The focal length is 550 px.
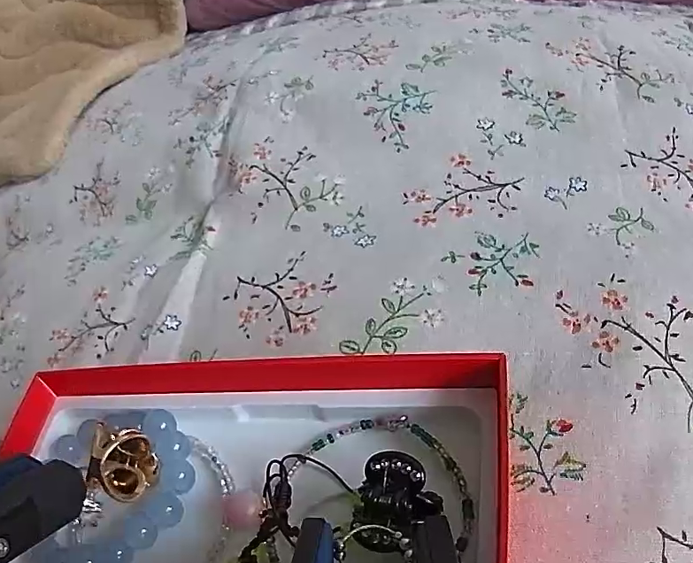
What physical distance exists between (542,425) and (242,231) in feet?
0.64

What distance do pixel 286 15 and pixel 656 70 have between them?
1.096 feet

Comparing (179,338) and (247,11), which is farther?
(247,11)

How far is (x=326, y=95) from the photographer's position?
13.24 inches

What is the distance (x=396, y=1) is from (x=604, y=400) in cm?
39.3

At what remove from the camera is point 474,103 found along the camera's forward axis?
11.96 inches

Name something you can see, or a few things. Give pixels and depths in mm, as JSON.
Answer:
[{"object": "beige blanket", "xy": [23, 3], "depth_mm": 584}]

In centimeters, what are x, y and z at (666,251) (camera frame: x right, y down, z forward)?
(14.3, -2.0, 21.7)

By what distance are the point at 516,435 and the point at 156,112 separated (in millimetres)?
366

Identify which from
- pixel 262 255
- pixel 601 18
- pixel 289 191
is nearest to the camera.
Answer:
pixel 262 255

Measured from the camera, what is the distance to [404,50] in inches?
13.74

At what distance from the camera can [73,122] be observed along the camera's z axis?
1.473ft

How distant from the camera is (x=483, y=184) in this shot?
10.84 inches

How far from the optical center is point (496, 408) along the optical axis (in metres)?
0.14

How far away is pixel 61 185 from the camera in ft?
1.33

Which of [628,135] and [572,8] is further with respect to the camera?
[572,8]

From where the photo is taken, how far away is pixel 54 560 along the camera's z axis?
0.15 metres

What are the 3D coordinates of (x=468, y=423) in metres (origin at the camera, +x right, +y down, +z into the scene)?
(0.035, 0.040, 0.149)
